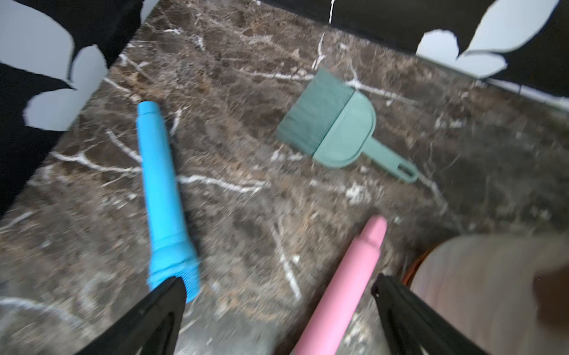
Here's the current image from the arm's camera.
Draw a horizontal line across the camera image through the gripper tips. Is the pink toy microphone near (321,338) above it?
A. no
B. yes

A

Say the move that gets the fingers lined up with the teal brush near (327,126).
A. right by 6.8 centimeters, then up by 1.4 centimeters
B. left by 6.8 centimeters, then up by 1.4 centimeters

A

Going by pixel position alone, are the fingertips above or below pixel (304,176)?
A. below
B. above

A

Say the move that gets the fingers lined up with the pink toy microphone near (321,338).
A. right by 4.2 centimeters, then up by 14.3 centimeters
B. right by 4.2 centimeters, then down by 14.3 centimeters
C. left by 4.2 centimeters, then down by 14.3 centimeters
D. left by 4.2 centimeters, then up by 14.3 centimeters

B

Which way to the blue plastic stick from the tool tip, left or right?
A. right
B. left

B

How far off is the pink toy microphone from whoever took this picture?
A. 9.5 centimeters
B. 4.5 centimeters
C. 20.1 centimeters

C

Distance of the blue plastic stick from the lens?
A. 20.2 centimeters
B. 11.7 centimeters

A

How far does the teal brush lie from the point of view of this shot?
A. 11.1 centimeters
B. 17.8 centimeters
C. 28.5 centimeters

C

